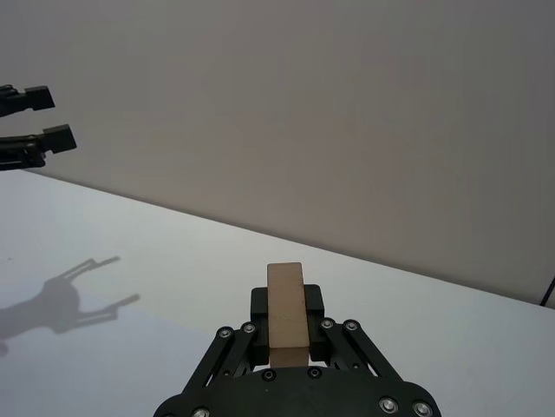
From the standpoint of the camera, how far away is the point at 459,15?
317mm

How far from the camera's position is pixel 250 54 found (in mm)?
407

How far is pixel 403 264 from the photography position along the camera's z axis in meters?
0.45

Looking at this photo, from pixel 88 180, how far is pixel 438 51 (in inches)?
23.22

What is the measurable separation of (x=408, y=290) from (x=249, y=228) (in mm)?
239

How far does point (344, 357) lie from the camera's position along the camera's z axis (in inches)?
4.95

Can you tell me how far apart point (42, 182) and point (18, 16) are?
278 millimetres

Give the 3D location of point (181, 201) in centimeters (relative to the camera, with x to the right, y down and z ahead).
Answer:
(-15.8, -1.2, 55.0)

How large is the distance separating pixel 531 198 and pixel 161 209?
500 mm

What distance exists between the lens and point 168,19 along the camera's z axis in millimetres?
428

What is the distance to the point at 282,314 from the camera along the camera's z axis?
15.0 cm

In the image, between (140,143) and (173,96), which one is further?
(140,143)

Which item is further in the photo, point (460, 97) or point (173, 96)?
point (173, 96)

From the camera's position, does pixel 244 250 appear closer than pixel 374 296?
No

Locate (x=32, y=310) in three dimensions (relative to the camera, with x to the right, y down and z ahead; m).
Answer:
(-0.273, 0.113, 0.373)

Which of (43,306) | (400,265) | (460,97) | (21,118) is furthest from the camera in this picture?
(21,118)

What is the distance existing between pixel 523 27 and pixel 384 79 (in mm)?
125

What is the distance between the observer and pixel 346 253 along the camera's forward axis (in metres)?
0.47

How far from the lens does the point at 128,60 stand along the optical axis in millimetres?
476

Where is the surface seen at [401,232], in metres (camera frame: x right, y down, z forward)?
(0.154, 0.030, 0.429)

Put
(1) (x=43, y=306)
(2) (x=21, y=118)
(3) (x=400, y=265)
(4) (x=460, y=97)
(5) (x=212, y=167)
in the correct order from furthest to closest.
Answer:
(2) (x=21, y=118)
(5) (x=212, y=167)
(3) (x=400, y=265)
(1) (x=43, y=306)
(4) (x=460, y=97)

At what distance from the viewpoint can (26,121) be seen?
2.043ft

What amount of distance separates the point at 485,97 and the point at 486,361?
0.27m
